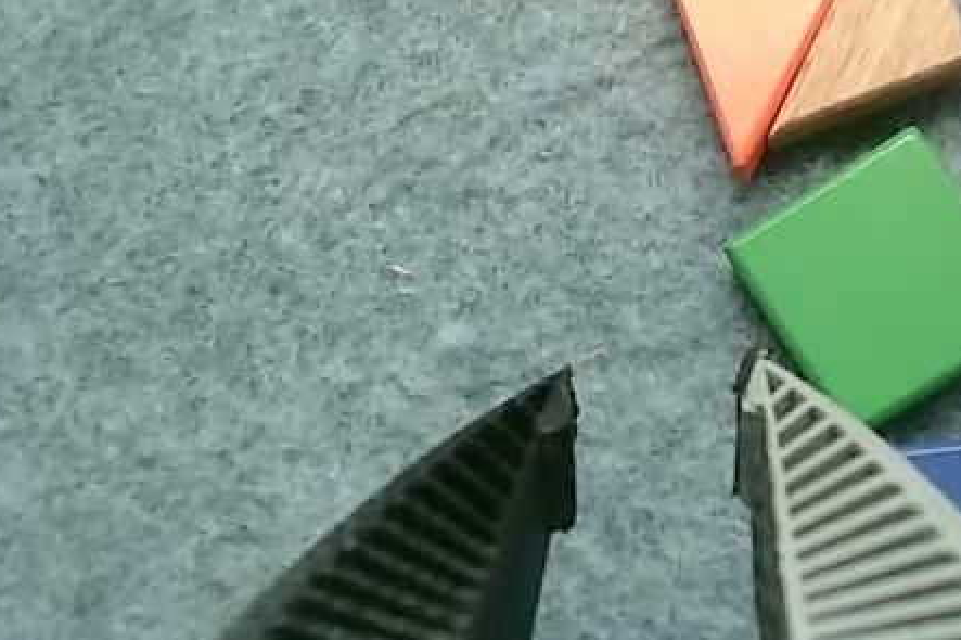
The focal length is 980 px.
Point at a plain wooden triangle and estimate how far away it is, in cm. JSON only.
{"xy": [892, 40], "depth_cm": 15.3}
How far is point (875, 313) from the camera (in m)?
0.145
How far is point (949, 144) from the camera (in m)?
0.158
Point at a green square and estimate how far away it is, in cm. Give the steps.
Pixel: (881, 278)
Edge pixels: (826, 183), (951, 378)
Apparent size = sqrt((951 - 826)^2 + (378 - 183)^2) = 232 px
Real size ≈ 3.4 cm
Depth = focal length * real size / apparent size = 980 * 3.4 / 232 = 14.4 cm
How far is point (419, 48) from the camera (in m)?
0.183
